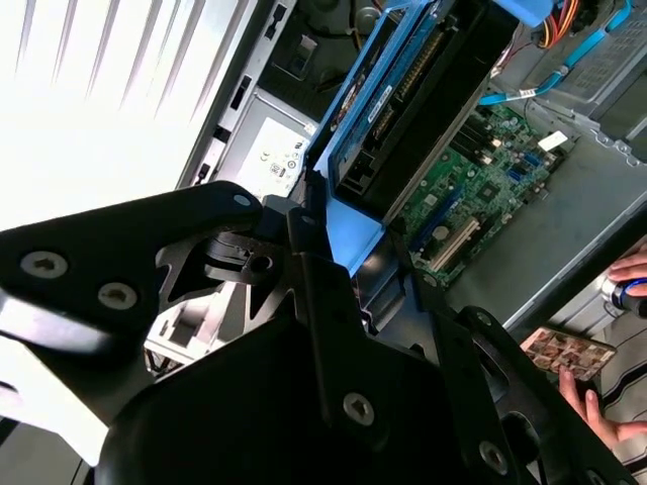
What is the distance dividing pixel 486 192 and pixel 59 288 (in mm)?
490

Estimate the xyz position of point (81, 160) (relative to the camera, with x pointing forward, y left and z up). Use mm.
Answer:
(507, 308, 103)

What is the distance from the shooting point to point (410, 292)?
0.389ft

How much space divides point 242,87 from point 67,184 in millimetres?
361

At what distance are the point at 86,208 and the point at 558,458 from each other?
0.596 m

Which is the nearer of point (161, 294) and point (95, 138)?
point (161, 294)

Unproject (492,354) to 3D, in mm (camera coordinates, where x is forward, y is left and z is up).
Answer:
(110, -47, -31)

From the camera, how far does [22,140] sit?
499 mm

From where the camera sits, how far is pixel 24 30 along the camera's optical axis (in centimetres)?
43.8

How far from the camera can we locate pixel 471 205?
1.623 ft

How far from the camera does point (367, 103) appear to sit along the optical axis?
5.81 inches

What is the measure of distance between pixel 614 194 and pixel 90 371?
439 millimetres

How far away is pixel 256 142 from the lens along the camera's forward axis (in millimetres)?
326

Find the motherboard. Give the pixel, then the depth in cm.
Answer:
(485, 161), 44.9 cm

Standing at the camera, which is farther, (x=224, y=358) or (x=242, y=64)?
(x=242, y=64)

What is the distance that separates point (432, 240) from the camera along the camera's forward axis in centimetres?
51.8

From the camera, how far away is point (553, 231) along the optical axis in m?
0.427

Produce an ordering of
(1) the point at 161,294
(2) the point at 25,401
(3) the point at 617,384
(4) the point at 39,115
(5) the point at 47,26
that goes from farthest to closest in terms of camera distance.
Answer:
(3) the point at 617,384 → (4) the point at 39,115 → (5) the point at 47,26 → (1) the point at 161,294 → (2) the point at 25,401
